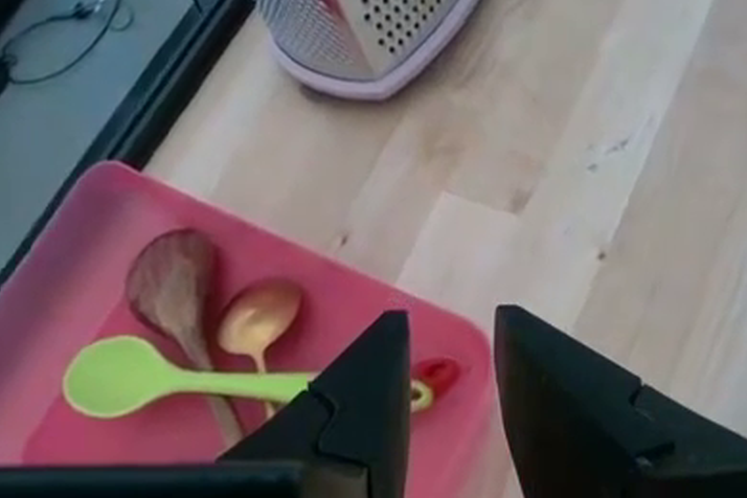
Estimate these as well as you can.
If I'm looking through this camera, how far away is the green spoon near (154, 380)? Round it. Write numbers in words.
Thirty-three centimetres.
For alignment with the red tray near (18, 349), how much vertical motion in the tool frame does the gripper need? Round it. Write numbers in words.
Down: fifteen centimetres.
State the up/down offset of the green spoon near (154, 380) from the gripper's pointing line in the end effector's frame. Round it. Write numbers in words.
Down: fourteen centimetres.
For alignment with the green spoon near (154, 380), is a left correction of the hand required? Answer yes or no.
Yes.
